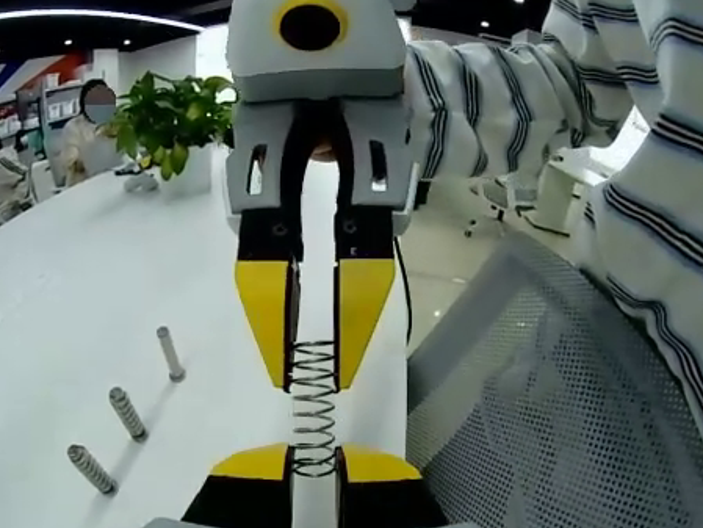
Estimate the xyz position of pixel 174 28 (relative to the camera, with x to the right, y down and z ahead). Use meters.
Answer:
(-3.051, -4.414, 4.263)

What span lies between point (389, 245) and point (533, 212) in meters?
3.63

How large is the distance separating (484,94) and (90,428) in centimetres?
43.1

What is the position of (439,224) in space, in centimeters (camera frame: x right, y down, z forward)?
(83.3, -37.8, 305.7)

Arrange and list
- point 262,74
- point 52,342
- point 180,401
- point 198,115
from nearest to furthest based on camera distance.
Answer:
point 262,74
point 180,401
point 52,342
point 198,115

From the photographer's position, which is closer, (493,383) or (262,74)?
(262,74)

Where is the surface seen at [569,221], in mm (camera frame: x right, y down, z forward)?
(2429, -519, 3095)

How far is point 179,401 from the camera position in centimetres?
24.6

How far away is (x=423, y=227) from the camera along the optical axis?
295.2 centimetres

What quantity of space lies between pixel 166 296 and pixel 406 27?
19.027ft

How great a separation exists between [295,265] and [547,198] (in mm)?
3516

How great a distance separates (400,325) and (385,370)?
0.252 ft

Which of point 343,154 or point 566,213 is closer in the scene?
point 343,154

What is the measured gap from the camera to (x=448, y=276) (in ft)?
7.26

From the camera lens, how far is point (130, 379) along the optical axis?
25.5cm

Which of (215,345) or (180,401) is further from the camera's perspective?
(215,345)

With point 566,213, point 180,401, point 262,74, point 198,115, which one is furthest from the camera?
point 566,213

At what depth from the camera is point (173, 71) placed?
15.548 feet

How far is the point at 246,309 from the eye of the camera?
11.4 centimetres

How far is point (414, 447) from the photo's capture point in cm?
28.3

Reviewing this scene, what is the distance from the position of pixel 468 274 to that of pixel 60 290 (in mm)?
2267

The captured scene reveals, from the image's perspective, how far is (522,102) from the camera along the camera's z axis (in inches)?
8.83

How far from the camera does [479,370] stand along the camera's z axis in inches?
10.50
